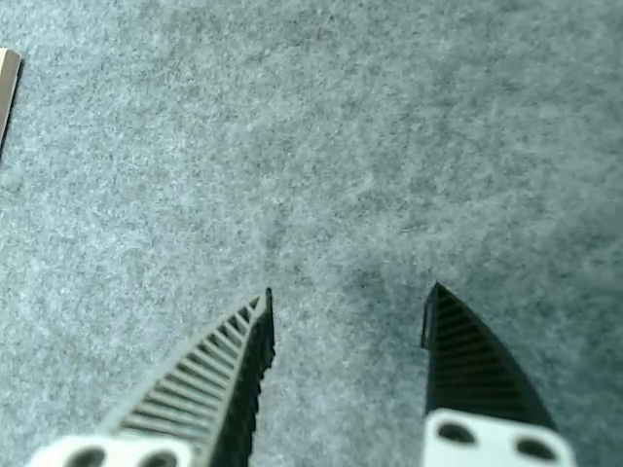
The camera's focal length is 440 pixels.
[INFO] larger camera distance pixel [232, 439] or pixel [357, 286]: Pixel [357, 286].
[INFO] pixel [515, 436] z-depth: 0.068 m.
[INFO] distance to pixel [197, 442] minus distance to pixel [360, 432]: -0.069 m.
